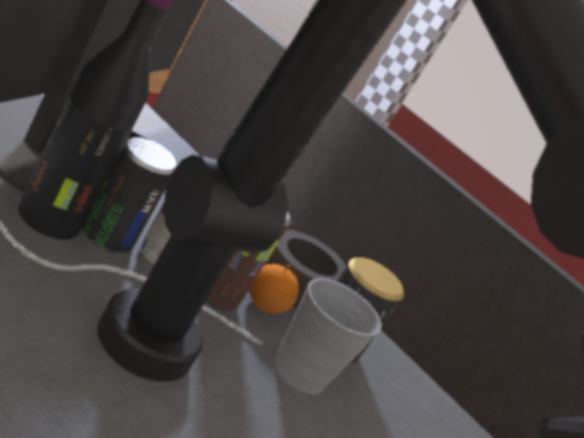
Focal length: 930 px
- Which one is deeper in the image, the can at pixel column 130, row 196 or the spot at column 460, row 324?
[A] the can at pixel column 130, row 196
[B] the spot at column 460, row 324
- B
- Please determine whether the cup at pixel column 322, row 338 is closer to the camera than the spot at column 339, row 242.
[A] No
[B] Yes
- B
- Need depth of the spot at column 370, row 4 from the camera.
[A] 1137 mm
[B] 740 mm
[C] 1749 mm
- B
